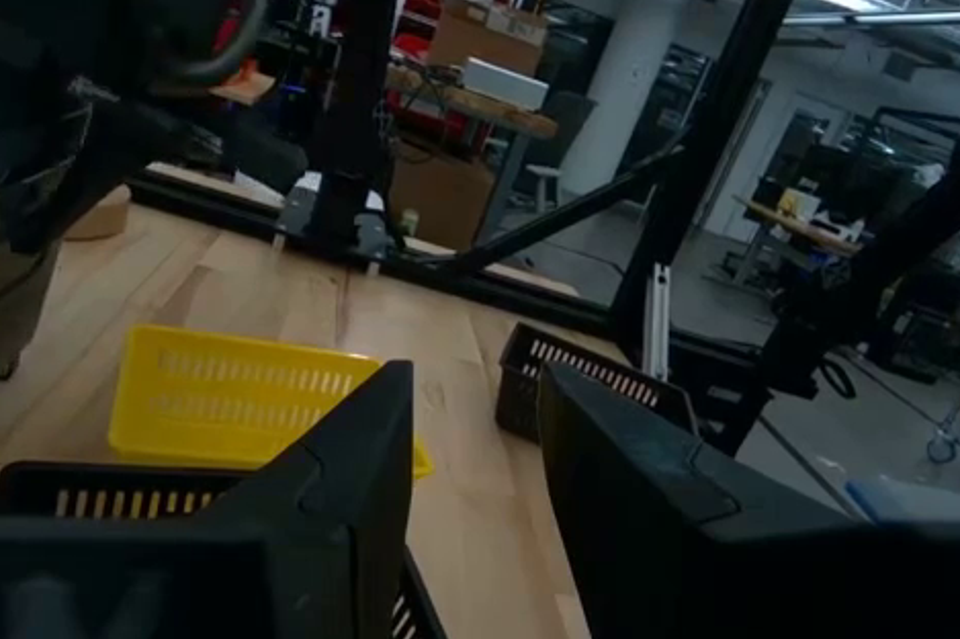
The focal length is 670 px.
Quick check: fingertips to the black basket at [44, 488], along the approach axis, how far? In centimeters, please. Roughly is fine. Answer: The black basket at [44, 488]: 12 centimeters.
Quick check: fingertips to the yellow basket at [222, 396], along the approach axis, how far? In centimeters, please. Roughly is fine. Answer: The yellow basket at [222, 396]: 25 centimeters.
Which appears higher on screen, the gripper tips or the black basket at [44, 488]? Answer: In the photo, the gripper tips appear higher than the black basket at [44, 488].
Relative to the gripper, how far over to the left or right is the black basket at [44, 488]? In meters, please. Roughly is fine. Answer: That's 0.16 meters to the left.
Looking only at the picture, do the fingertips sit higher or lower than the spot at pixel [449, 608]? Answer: The fingertips are higher in the picture.
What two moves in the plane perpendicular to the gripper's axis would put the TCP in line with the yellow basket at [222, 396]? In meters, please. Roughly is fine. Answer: Shift 0.13 meters to the left and 0.14 meters down.
